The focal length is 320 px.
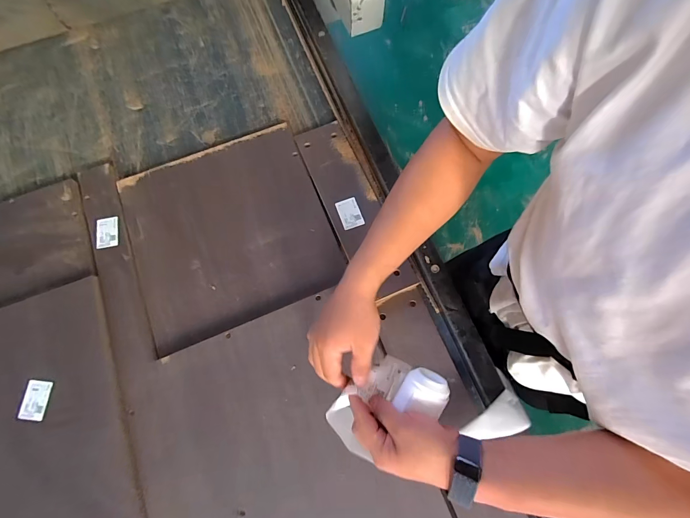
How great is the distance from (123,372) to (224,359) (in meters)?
0.180

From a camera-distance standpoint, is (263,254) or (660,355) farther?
(263,254)

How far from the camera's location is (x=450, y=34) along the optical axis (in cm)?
174.6

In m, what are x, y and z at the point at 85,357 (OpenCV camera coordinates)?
(-0.452, 0.172, 0.562)

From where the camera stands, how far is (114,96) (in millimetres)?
728

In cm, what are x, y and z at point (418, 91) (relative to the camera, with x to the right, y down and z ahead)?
(38.1, -86.4, 166.9)

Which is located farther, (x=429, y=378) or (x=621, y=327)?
(x=429, y=378)

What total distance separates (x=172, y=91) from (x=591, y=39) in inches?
31.71

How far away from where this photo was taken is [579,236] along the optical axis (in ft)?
0.808

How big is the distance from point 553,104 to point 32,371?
81.5 cm

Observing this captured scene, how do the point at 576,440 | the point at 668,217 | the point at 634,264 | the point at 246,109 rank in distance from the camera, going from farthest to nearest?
the point at 246,109 → the point at 576,440 → the point at 634,264 → the point at 668,217

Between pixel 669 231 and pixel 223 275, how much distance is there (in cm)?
59.1

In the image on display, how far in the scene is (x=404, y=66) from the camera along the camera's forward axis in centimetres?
168.5

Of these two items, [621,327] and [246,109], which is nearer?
[621,327]

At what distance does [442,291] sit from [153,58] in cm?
83.1

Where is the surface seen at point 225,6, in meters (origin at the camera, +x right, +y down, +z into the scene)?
(-0.287, -0.607, 0.777)

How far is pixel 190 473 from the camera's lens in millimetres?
514

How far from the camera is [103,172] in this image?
0.660 meters

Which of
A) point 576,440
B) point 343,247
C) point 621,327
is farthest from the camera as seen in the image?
point 343,247

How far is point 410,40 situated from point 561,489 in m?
2.026

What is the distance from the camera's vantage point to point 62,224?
2.086ft

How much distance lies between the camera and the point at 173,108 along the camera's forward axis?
0.721 meters

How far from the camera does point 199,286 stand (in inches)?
23.55
